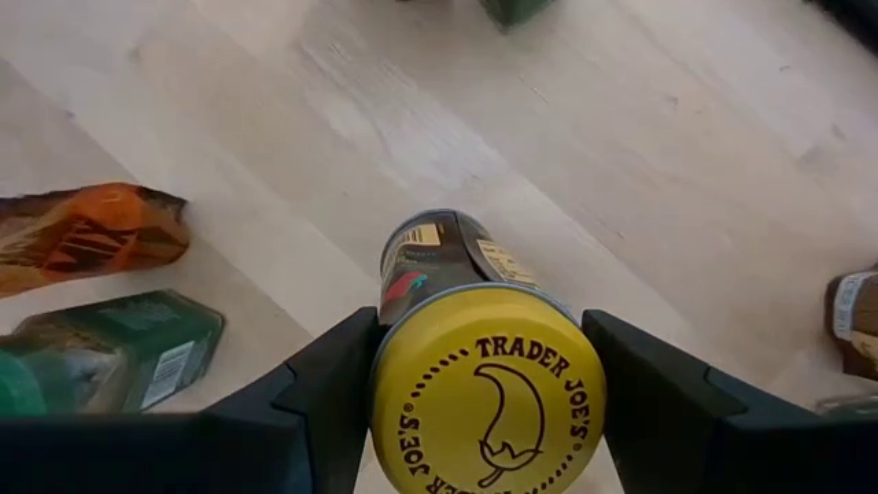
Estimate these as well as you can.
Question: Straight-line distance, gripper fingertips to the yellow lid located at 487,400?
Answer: 0.031 m

